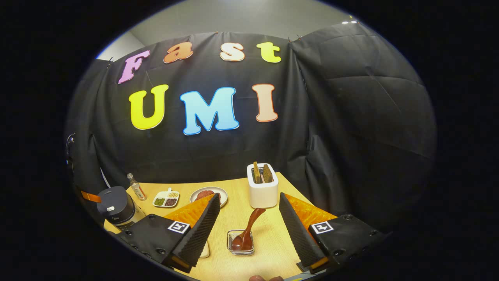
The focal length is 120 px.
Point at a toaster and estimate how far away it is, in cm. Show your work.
Position in the image: (262, 190)
Edges: (248, 186), (278, 184)
Size in pixels = √((278 - 248)² + (186 - 184)²) = 30 px
Physical size ≈ 11.7 cm
Distance = focal length × physical size / size in pixels = 120 × 11.7 / 30 = 46.8 cm
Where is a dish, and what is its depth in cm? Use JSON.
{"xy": [166, 198], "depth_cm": 52.1}
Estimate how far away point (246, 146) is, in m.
0.833
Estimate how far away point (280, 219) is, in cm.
41.3
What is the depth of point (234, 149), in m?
0.816
